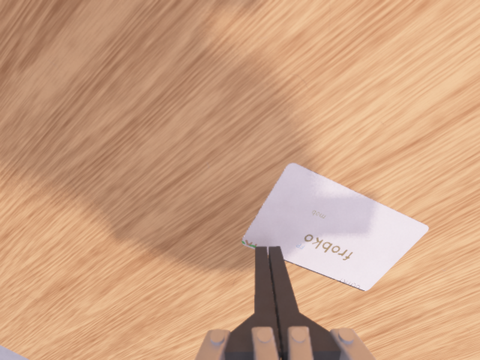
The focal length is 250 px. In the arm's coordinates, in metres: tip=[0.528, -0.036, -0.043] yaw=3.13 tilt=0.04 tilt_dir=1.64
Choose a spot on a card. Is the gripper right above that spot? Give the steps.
Card: at (331, 229)
Where the gripper would land: (265, 242)
Offset right in the image ≈ 0.035 m
Offset up in the image ≈ 0.007 m
Image right, in the arm's axes = (cos(yaw), sin(yaw)) = (cos(3.13), sin(3.13)) = (-1.000, 0.012)
Image up, in the arm's axes = (-sin(yaw), cos(yaw)) = (-0.012, -1.000)
Move = offset right * image right + offset up * image up = 0.035 * (-1.000, 0.012) + 0.007 * (-0.012, -1.000) = (-0.035, -0.007) m
Goal = tip + move = (0.528, -0.036) + (-0.035, -0.007) = (0.493, -0.043) m
Length of the move = sqrt((-0.035)^2 + (-0.007)^2) = 0.036 m
Lined up (within 0.02 m)? 0.036 >= 0.02, so no
